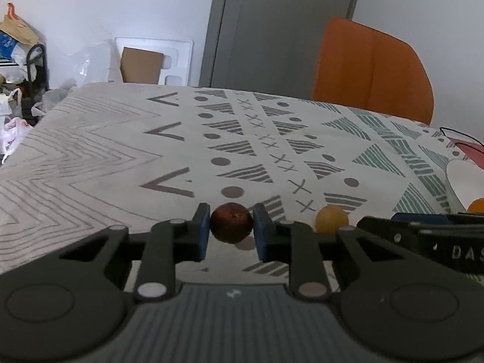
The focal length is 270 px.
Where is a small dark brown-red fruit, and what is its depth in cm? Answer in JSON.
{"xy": [232, 224], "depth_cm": 12.5}
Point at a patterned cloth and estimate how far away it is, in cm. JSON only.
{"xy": [134, 155], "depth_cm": 24.7}
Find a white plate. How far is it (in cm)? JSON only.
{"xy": [467, 175], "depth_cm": 28.9}
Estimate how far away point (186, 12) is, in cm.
139.9
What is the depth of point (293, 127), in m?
0.352
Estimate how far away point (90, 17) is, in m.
1.297
